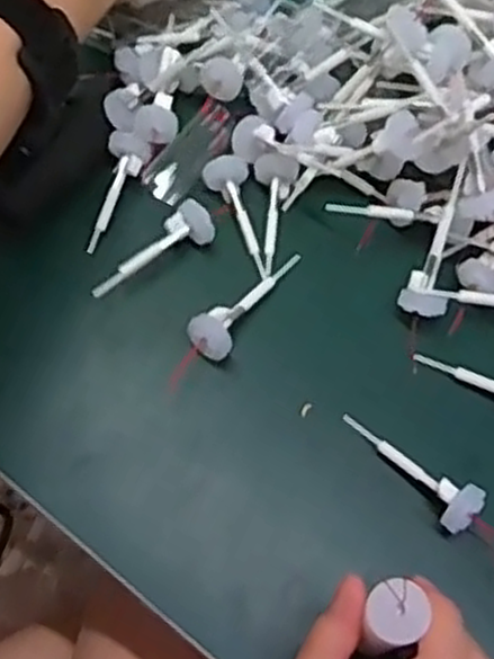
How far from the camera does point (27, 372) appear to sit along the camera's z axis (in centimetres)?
38.8

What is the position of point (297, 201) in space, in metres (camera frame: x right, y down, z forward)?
(0.023, -0.059, 0.418)

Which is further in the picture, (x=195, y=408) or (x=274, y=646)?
(x=195, y=408)

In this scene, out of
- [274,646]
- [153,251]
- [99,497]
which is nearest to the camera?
[274,646]

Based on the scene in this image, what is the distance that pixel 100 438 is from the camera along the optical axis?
0.38m

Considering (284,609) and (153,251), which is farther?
(153,251)

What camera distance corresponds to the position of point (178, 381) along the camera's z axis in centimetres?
38.6

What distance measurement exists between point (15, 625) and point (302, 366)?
287 millimetres

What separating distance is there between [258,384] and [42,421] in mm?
97

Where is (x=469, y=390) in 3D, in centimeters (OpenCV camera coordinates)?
(9.6, 2.7, 38.3)

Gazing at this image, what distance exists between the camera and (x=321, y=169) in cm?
42.1

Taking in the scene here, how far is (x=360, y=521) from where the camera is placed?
1.176 ft

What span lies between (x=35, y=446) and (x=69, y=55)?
6.47 inches

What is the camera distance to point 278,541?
35.4cm

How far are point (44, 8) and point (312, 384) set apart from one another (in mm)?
190

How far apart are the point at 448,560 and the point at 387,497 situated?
0.115 ft

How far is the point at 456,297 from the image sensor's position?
1.280 feet

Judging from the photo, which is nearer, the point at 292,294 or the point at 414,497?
the point at 414,497

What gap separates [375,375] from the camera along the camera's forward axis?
38.7 cm

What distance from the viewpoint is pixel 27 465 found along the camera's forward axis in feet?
1.22

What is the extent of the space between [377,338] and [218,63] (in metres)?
0.15

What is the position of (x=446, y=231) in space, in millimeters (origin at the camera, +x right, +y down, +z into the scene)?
(87, -42, 391)

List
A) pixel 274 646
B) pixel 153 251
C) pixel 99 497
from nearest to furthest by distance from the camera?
pixel 274 646 → pixel 99 497 → pixel 153 251
